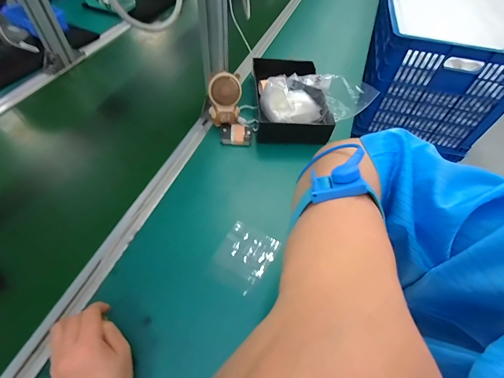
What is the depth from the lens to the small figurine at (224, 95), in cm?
57.8
